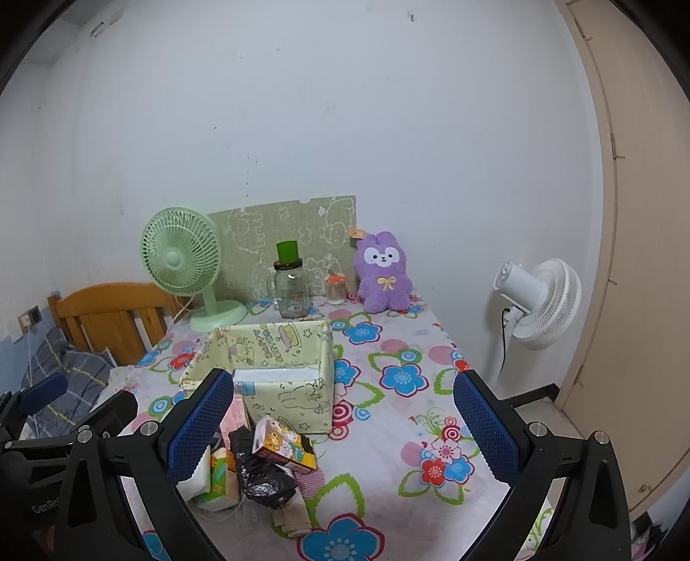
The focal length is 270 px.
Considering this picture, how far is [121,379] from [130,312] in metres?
0.308

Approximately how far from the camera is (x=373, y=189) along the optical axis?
0.695 metres

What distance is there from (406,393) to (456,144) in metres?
0.696

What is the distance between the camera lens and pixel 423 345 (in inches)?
20.02

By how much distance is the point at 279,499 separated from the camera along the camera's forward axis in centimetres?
20.2

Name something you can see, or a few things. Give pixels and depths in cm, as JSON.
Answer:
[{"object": "purple plush bunny", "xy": [384, 272], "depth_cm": 65.2}, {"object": "black plastic bag", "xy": [259, 471], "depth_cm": 22.4}, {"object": "small cartoon carton", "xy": [284, 447], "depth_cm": 25.3}, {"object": "white floor fan", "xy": [539, 302], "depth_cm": 61.5}]

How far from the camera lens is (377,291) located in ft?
2.116

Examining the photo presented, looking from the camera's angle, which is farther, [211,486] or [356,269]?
[356,269]

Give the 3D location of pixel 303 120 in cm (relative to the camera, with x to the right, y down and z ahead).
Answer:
(-10.9, -48.3, 61.1)

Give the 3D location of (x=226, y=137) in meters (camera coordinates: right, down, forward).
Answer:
(-0.335, -0.455, 0.610)

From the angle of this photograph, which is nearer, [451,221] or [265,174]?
[265,174]

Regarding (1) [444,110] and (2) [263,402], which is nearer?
(2) [263,402]

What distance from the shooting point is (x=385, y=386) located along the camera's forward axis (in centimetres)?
40.8

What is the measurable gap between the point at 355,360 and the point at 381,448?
201 millimetres

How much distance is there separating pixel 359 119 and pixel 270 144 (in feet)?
0.839

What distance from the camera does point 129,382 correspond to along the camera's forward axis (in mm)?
413

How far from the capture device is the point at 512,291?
2.097ft

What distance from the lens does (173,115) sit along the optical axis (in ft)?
1.828
